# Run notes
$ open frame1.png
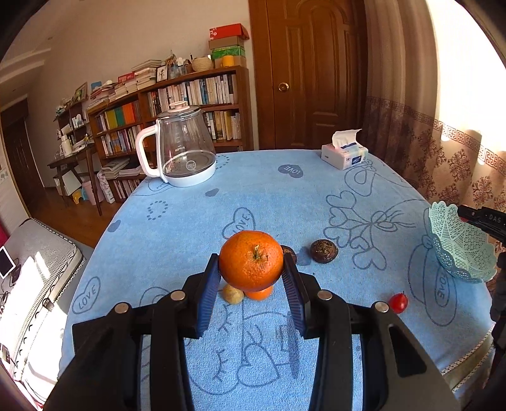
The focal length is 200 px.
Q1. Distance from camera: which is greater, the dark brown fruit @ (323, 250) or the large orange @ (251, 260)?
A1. the dark brown fruit

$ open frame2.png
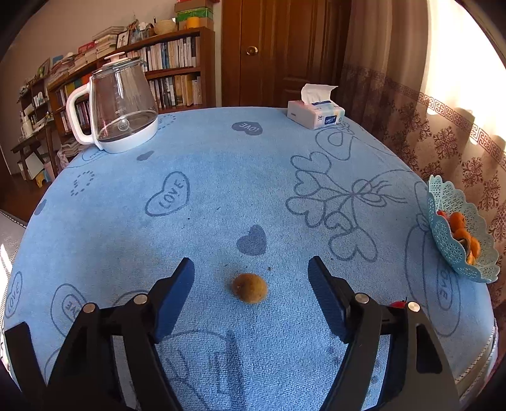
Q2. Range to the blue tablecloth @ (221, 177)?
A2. 0.263m

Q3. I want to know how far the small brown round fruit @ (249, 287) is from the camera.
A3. 0.139m

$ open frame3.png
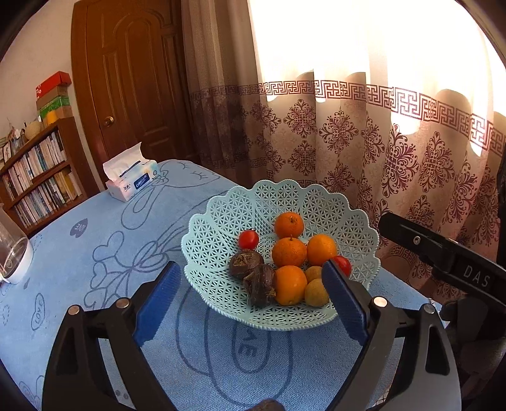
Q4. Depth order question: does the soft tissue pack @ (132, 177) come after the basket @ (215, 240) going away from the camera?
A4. yes

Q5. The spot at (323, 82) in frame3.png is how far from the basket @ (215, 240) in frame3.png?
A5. 0.439m

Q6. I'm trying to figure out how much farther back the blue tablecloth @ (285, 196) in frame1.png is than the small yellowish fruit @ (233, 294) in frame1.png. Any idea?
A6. 0.186m

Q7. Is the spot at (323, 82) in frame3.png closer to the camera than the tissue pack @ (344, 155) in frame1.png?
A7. yes

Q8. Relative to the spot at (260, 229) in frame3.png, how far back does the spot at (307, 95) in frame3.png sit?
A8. 0.302m

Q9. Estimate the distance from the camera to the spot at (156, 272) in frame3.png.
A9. 0.229m

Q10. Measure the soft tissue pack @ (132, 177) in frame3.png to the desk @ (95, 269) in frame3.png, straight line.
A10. 0.235m

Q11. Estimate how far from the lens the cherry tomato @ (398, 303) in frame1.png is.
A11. 0.174m

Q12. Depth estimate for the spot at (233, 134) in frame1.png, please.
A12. 1.274m

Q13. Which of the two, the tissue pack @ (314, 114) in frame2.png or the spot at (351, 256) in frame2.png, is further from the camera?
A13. the tissue pack @ (314, 114) in frame2.png

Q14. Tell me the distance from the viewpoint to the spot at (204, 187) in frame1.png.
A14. 0.448m

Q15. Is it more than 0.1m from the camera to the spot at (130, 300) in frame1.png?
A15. yes

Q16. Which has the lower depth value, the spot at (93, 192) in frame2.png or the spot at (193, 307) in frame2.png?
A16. the spot at (193, 307) in frame2.png

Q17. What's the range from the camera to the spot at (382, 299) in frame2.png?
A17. 0.144m

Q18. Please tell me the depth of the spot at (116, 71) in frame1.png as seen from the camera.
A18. 1.164m

